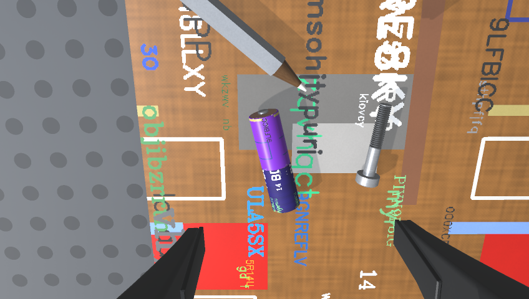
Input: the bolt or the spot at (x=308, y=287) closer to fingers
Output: Pretty sure it's the bolt.
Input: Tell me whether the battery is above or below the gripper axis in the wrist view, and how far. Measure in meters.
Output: Approximately 0.005 meters up.
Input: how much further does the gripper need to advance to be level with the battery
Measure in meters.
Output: 0.062 meters or so.
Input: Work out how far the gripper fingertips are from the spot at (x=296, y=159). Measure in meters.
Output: Around 0.077 meters to the spot at (x=296, y=159).
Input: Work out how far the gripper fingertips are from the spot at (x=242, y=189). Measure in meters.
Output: 0.082 meters away.
